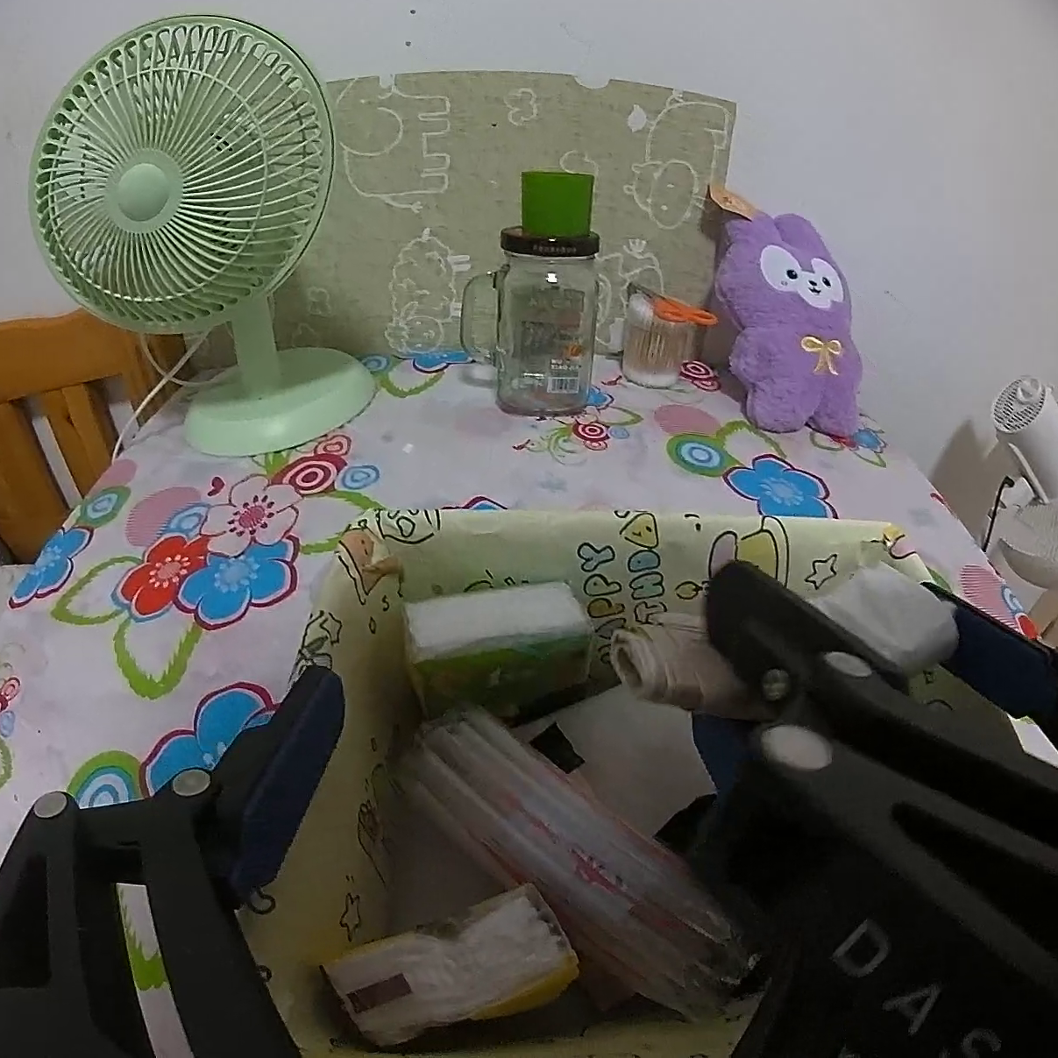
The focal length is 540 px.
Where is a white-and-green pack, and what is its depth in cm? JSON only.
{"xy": [501, 638], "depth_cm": 15.0}
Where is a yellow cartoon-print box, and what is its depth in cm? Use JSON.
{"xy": [370, 612], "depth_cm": 15.4}
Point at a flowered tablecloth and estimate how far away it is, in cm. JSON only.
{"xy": [510, 454], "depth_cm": 37.3}
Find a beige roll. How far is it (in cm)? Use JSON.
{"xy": [663, 664], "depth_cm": 10.1}
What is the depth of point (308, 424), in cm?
38.2
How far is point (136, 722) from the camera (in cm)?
19.7
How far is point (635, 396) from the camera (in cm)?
44.8
